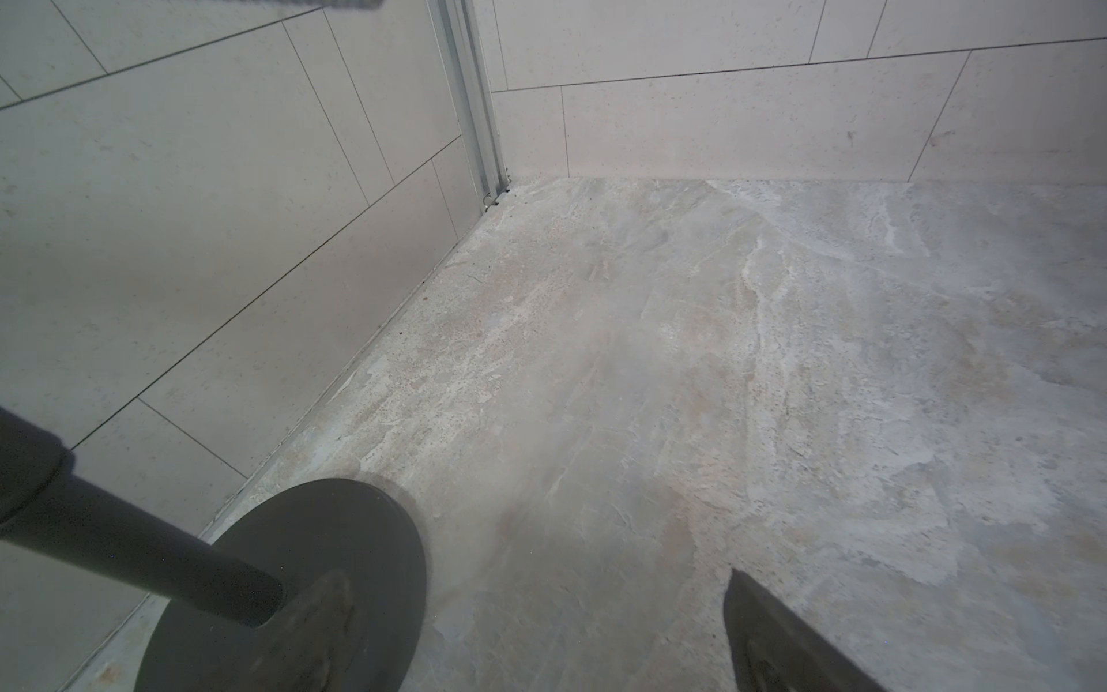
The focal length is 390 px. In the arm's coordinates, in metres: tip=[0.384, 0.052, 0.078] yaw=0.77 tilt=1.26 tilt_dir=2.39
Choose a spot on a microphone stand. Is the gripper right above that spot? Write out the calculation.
Microphone stand: pixel (287, 586)
Going straight down, the gripper lands at: (567, 649)
Offset right in the picture ≈ -0.114 m
Offset up in the picture ≈ 0.022 m
Picture right, in the arm's axes = (cos(yaw), sin(yaw)) = (cos(0.77), sin(0.77)) = (0.718, 0.696)
Picture up, in the arm's axes = (-sin(yaw), cos(yaw)) = (-0.696, 0.718)
Move = offset right * picture right + offset up * picture up = -0.114 * (0.718, 0.696) + 0.022 * (-0.696, 0.718) = (-0.097, -0.064) m
Target = tip + move = (0.384, 0.052) + (-0.097, -0.064) = (0.287, -0.012) m
Distance to move = sqrt((-0.097)^2 + (-0.064)^2) = 0.116 m
Lined up (within 0.02 m)? 0.116 >= 0.02, so no
